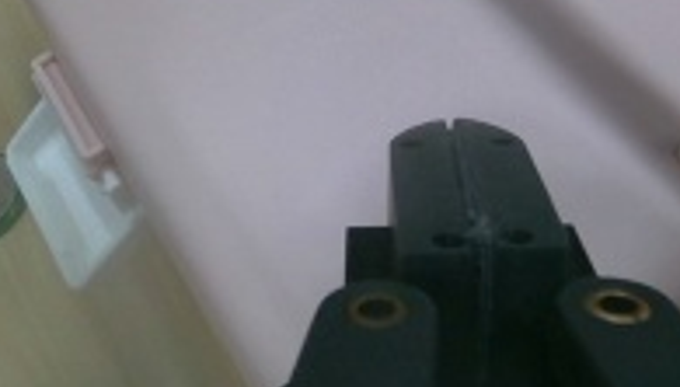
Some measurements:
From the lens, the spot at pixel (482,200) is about 8.3 cm away.
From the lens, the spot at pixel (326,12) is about 12.3 cm away.
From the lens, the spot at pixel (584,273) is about 7.7 cm away.
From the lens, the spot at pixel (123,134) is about 11.9 cm away.
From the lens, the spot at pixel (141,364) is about 27.4 cm away.
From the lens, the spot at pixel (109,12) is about 13.9 cm away.
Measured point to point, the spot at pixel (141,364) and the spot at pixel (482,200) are 21.7 cm apart.
